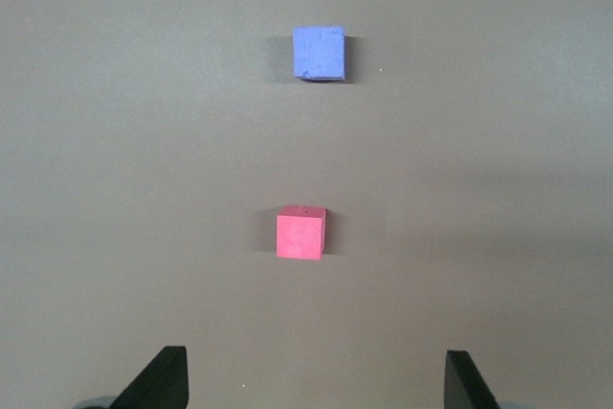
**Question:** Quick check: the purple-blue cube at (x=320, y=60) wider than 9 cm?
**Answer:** nope

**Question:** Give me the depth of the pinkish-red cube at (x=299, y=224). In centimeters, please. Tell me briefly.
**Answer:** The camera is 57.8 cm from the pinkish-red cube at (x=299, y=224).

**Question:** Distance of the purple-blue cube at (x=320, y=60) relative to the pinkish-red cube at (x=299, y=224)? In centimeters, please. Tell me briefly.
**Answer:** About 20.8 cm, straight-line.

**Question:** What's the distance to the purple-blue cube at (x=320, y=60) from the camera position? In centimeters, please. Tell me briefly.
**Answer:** About 53.4 cm from the camera.

